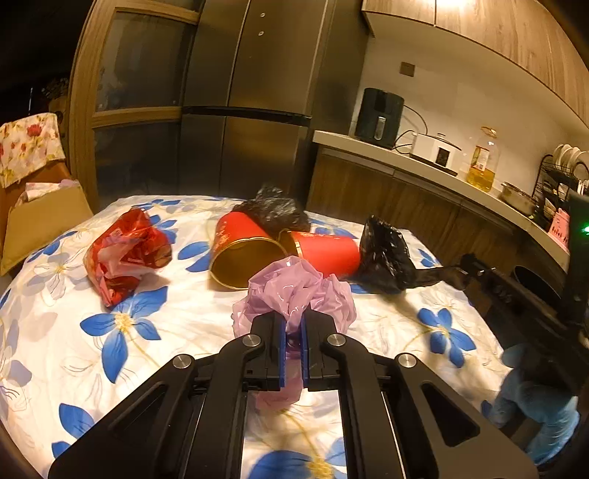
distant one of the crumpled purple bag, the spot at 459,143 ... the spot at 459,143
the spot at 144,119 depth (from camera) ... 83 cm
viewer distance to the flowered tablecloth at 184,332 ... 17 cm
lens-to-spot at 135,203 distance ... 39 cm
